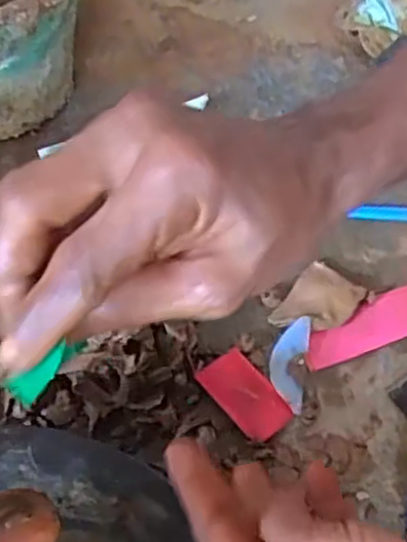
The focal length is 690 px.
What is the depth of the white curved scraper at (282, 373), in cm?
53.9
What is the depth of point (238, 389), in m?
0.524
